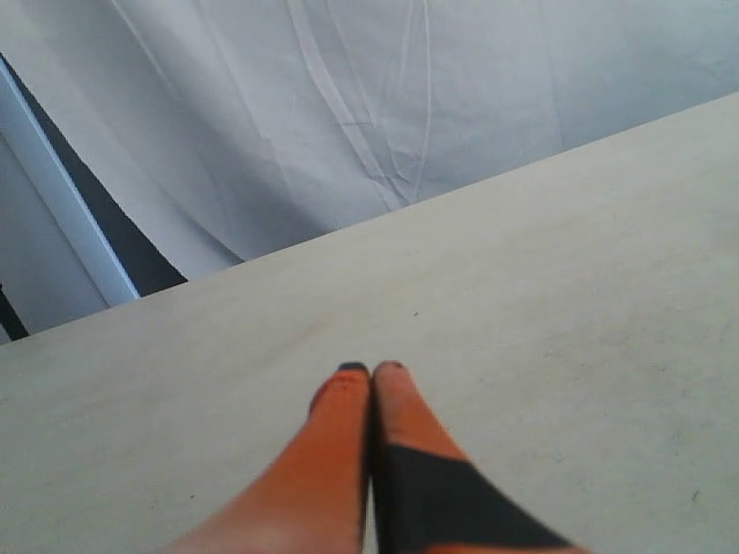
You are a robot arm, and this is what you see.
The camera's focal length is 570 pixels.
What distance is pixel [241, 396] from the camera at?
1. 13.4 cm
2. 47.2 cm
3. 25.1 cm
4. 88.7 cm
2
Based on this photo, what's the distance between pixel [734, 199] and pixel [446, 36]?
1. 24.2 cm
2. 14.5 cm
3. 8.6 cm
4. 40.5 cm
4
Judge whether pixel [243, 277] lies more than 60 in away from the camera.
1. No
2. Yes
1
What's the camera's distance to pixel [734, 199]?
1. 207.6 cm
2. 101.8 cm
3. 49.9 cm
3
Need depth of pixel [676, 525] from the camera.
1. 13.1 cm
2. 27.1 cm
2
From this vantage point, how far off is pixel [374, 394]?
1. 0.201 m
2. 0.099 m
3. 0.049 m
2
